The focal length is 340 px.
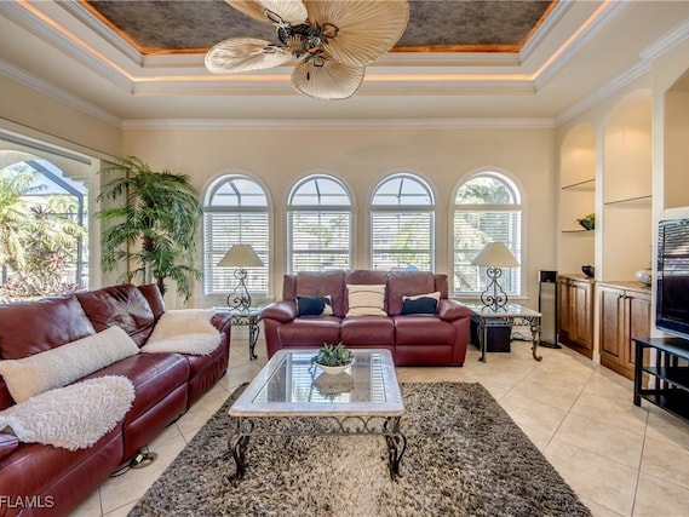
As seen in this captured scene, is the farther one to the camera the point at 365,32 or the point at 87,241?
the point at 87,241

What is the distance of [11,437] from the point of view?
150cm

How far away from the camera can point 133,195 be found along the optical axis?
4.32m

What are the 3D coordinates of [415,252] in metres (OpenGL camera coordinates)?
(1.05, 0.09, -4.89)

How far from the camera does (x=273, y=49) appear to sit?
7.05 feet

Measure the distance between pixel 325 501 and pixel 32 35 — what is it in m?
4.18

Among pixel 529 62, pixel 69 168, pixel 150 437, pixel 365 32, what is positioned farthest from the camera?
pixel 69 168

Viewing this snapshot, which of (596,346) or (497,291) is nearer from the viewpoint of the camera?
(596,346)

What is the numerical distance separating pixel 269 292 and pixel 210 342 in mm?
1937

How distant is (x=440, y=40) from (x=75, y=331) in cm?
404

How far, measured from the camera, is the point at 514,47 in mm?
3512

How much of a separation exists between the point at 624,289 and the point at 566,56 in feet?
7.81

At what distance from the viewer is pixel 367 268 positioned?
4904 millimetres

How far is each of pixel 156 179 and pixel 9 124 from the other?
1319 mm

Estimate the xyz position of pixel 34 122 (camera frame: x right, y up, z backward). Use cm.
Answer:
(-320, 140, -363)

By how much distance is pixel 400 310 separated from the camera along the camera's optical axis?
165 inches

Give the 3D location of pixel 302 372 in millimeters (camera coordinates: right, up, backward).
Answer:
(-313, -852, -2543)

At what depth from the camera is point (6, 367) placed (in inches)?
75.3

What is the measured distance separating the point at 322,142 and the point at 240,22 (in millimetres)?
1866

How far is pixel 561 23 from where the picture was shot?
2.85m

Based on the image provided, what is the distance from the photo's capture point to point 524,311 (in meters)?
3.96

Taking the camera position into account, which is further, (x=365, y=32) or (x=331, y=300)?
(x=331, y=300)

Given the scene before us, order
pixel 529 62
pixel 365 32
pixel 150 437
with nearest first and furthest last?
pixel 365 32 < pixel 150 437 < pixel 529 62
